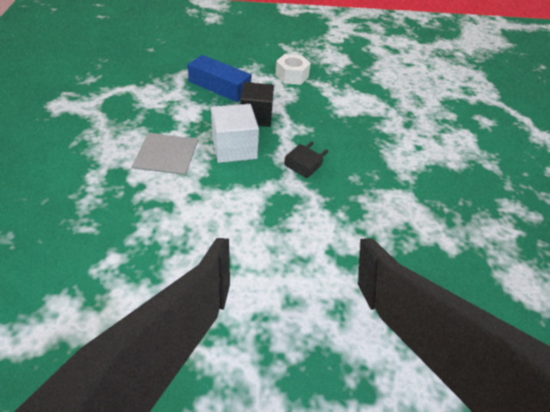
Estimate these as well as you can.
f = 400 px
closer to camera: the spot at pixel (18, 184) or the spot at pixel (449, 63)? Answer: The spot at pixel (18, 184).
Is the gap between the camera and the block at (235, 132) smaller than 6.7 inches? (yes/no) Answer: No.
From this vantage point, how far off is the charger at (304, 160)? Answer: 15.8 inches.
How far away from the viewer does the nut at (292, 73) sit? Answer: 20.0 inches.
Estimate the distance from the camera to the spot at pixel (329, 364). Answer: 11.2 inches.
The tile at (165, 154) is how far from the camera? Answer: 16.2 inches.
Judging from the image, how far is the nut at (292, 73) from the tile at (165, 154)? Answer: 8.0 inches.
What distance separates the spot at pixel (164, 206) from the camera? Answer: 14.5 inches.
